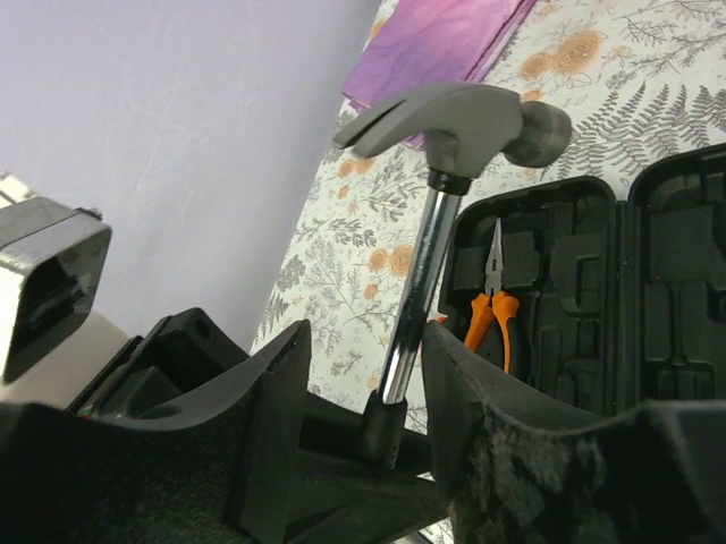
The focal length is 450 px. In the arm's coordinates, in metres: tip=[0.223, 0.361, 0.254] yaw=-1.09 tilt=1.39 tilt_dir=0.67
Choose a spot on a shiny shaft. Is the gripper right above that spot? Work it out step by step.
Shiny shaft: at (414, 295)
Where the gripper would land: (616, 409)
Gap right in the picture ≈ 0.020 m, ignoring height (the point only appears left of the landing spot because of the viewpoint)
Gap up in the picture ≈ 0.009 m
Picture right, in the arm's axes = (cos(yaw), sin(yaw)) = (cos(-1.09), sin(-1.09)) = (0.462, -0.887)
Picture up, in the arm's axes = (-sin(yaw), cos(yaw)) = (0.887, 0.462)
Move = gap right × picture right + gap up × picture up = 0.020 × (0.462, -0.887) + 0.009 × (0.887, 0.462) = (0.017, -0.014) m
Target = tip + move = (0.223, 0.361) + (0.017, -0.014) = (0.240, 0.347) m
Length of the move = √(0.017² + (-0.014)²) = 0.022 m
Lined up (within 0.02 m)? 0.022 ≥ 0.02, so no
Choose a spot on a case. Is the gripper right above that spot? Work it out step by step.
Case: at (590, 295)
Where the gripper would land: (616, 409)
Gap right in the picture ≈ 0.006 m, ignoring height (the point only appears left of the landing spot because of the viewpoint)
Gap up in the picture ≈ 0.078 m
Picture right, in the arm's axes = (cos(yaw), sin(yaw)) = (cos(-1.09), sin(-1.09)) = (0.462, -0.887)
Picture up, in the arm's axes = (-sin(yaw), cos(yaw)) = (0.887, 0.462)
Move = gap right × picture right + gap up × picture up = 0.006 × (0.462, -0.887) + 0.078 × (0.887, 0.462) = (0.072, 0.031) m
Target = tip + move = (0.223, 0.361) + (0.072, 0.031) = (0.295, 0.392) m
Length of the move = √(0.072² + 0.031²) = 0.078 m
Lined up (within 0.02 m)? 0.078 ≥ 0.02, so no
